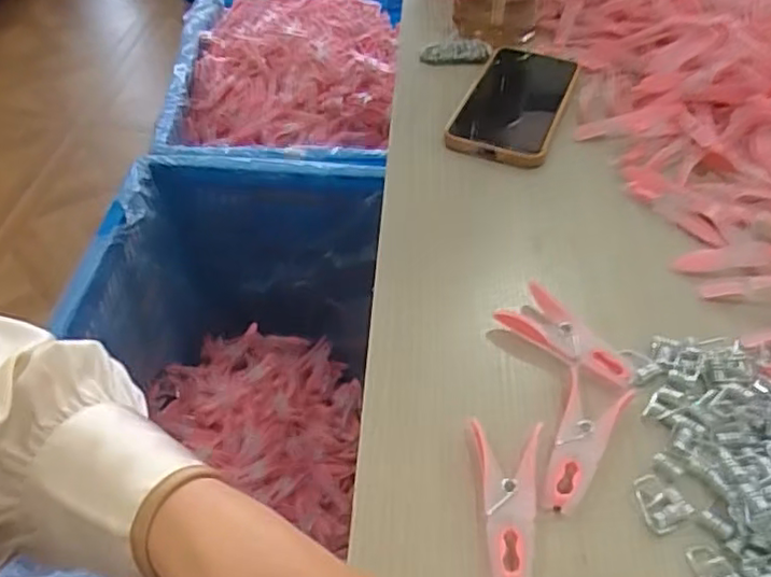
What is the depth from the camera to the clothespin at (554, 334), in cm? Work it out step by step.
Opposite edges: (528, 289), (632, 375)
Real span parallel to the image plane ≈ 7.3 cm
Apparent span = √((632 - 528)² + (375 - 289)²) = 135 px
Focal length ≈ 690 px
Distance from the camera = focal length · real span / apparent span = 690 · 7.3 / 135 = 37.3 cm
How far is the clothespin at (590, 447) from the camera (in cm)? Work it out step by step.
Opposite edges: (617, 395), (569, 511)
Real span parallel to the image plane ≈ 6.0 cm
Apparent span = √((617 - 569)² + (511 - 395)²) = 126 px
Distance from the camera = focal length · real span / apparent span = 690 · 6.0 / 126 = 32.9 cm
